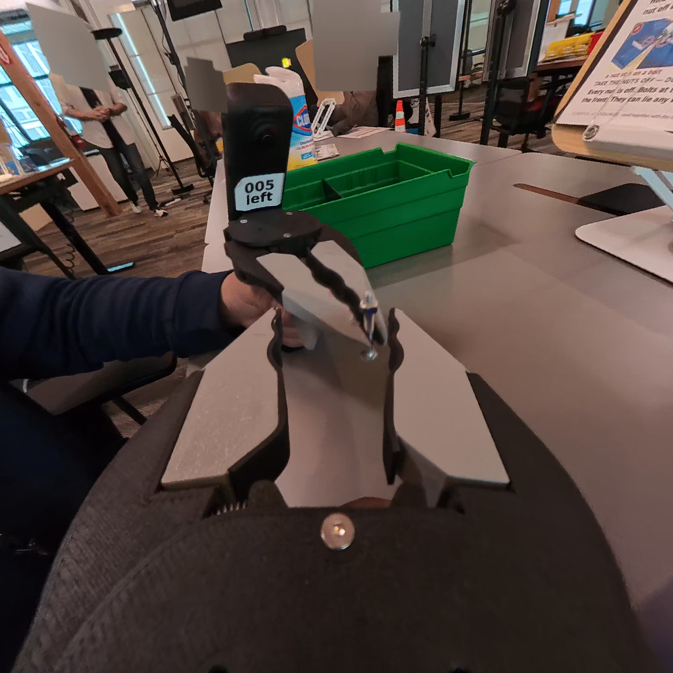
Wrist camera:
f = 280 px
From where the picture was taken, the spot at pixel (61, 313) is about 312 millimetres away.
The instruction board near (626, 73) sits 261 millimetres from the camera.
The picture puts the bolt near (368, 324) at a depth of 159 millimetres.
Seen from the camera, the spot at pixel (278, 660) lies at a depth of 37 millimetres.
